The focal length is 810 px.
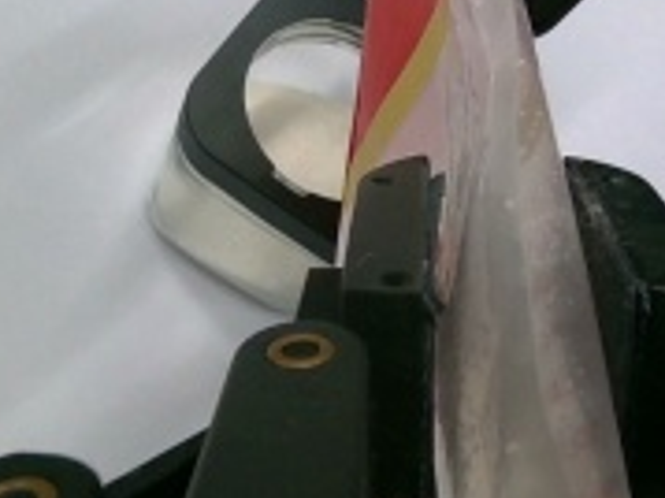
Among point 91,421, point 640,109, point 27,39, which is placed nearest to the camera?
point 91,421

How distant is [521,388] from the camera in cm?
7.7

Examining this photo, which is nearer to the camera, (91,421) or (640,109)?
(91,421)

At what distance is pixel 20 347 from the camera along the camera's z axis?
0.868 ft

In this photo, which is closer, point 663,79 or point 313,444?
point 313,444

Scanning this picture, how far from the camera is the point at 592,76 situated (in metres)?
0.373

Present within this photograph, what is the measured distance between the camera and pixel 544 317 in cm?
7.9

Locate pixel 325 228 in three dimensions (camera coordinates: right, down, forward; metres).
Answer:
(-0.001, -0.006, 0.218)

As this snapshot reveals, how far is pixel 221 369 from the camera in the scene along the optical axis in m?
0.283

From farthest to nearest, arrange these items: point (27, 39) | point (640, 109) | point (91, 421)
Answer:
point (640, 109) > point (27, 39) > point (91, 421)

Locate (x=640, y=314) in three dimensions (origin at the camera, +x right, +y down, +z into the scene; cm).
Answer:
(3.0, 0.6, 7.7)

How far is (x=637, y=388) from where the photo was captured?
7.8 centimetres

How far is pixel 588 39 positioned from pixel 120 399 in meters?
0.267

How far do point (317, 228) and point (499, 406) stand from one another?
14.2 centimetres

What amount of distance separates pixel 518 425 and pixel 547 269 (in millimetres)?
16

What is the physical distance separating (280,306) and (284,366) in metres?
0.206

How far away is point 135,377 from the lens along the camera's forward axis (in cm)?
27.3

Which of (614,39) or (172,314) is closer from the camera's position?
(172,314)

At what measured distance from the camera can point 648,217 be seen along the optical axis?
3.55 inches

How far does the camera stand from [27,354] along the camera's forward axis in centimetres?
26.4

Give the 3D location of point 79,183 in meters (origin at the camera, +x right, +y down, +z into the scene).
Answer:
(-0.085, -0.022, 0.283)

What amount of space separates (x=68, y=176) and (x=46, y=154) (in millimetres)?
10

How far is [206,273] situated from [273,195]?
0.081 metres
